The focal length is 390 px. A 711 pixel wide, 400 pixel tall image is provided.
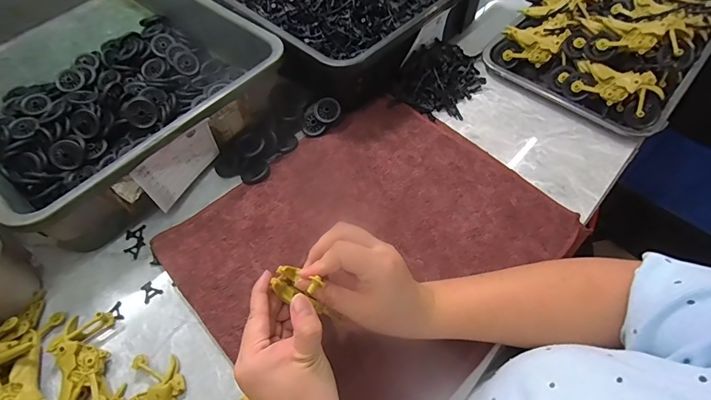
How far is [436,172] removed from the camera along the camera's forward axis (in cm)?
50.4

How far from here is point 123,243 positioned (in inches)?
18.42

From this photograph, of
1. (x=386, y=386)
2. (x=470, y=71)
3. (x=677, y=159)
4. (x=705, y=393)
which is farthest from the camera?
(x=677, y=159)

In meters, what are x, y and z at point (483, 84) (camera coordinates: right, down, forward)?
(0.194, -0.175, 0.594)

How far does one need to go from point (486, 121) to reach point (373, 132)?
16.4 cm

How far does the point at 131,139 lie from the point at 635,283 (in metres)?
0.580

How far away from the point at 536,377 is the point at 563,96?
414mm

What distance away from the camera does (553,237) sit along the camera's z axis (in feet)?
1.476

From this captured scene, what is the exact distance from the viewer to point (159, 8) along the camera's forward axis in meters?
0.697

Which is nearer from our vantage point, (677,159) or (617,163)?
(617,163)

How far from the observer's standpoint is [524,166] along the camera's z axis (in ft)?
1.665

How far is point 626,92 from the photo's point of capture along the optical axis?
504mm

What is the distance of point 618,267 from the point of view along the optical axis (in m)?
0.344

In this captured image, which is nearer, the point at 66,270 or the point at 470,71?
the point at 66,270

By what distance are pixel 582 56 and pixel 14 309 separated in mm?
740

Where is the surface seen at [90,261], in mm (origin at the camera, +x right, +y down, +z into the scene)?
(-305, 71, 454)

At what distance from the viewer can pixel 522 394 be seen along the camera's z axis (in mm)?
275

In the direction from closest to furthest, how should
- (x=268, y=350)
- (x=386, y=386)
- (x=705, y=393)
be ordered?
(x=705, y=393) < (x=268, y=350) < (x=386, y=386)

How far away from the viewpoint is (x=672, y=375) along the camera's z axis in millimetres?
228

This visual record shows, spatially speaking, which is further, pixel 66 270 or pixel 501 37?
pixel 501 37

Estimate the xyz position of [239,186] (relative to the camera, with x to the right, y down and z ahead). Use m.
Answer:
(-0.148, -0.017, 0.499)

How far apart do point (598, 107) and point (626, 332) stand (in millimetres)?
337

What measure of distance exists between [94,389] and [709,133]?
1216 mm
